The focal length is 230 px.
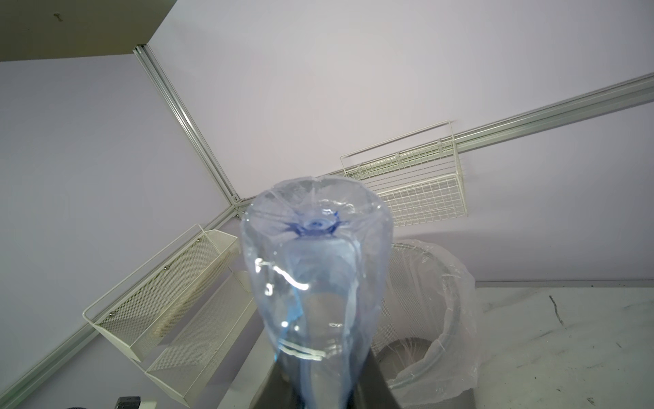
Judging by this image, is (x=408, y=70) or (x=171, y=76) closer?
(x=408, y=70)

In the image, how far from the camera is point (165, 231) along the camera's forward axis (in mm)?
683

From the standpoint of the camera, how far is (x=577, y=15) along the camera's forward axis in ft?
1.159

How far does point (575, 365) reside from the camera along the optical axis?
420mm

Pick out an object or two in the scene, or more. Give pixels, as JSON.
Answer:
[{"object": "large clear plastic bottle", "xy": [315, 283]}, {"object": "bin", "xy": [442, 319]}]

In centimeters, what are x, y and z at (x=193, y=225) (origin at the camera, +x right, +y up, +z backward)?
(-41.7, -8.2, -73.9)

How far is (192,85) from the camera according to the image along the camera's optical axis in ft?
2.317

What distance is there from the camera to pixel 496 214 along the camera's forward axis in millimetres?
549

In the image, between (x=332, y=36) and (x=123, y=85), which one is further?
(x=123, y=85)

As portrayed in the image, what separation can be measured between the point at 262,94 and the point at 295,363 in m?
0.660

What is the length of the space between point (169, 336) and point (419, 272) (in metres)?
0.679

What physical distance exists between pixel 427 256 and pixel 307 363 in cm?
39.9

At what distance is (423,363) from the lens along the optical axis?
0.271 m

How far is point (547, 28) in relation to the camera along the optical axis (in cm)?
37.1

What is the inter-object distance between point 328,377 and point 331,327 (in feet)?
0.044

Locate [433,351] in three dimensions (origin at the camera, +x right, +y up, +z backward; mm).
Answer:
(133, -173, -277)

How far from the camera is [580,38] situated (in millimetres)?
363

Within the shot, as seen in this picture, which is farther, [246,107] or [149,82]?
[149,82]
